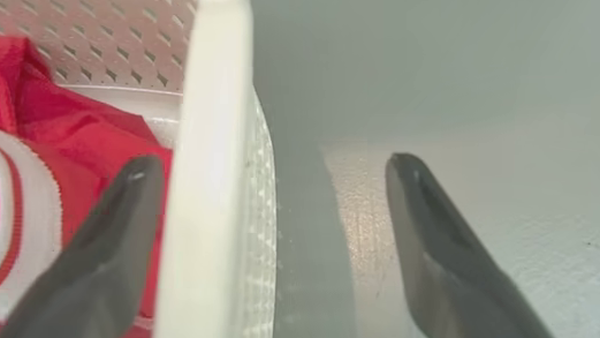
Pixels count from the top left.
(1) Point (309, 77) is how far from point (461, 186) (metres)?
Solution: approximately 0.084 metres
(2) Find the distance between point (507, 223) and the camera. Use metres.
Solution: approximately 0.231 metres
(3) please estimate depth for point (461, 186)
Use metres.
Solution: approximately 0.238 metres
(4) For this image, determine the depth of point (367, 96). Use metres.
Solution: approximately 0.256 metres
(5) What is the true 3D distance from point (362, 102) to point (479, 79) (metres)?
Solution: approximately 0.052 metres
